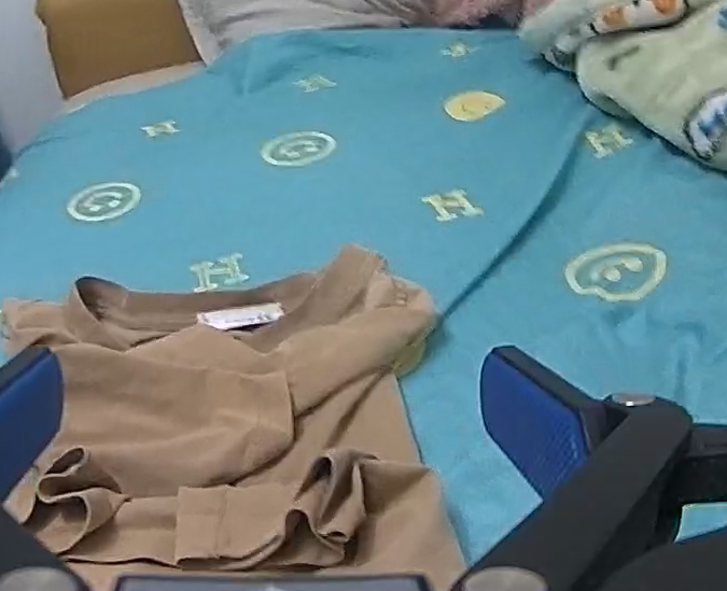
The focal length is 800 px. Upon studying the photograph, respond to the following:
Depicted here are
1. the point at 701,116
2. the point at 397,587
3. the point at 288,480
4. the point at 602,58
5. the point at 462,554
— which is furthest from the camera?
the point at 602,58

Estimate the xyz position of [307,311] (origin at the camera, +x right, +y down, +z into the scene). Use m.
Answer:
(-0.035, 0.010, 0.508)

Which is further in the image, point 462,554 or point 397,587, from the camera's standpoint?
point 462,554

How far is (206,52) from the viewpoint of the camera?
1088 millimetres

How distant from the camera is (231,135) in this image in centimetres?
85.1

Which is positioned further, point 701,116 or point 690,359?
point 701,116

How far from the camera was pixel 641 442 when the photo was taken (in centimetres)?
8.9

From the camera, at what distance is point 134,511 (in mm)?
365

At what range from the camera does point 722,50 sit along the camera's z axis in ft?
2.133

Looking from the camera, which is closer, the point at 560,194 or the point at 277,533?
the point at 277,533

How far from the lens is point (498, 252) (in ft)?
1.914

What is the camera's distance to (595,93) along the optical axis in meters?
0.757

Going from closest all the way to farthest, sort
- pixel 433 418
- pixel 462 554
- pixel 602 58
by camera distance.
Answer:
pixel 462 554 < pixel 433 418 < pixel 602 58

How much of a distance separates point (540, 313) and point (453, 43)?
58.2 centimetres

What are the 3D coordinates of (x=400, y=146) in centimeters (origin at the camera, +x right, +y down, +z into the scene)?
(3.6, -14.3, 76.8)

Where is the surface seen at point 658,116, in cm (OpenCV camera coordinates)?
(26.9, -15.2, 67.5)

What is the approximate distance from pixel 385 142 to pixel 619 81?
239 millimetres

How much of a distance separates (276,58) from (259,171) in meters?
0.289

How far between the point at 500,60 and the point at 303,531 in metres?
0.740

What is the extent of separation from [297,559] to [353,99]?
65.2 centimetres

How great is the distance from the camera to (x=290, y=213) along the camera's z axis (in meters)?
0.680

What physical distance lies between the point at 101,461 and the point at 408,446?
0.156 meters

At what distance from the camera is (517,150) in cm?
73.1
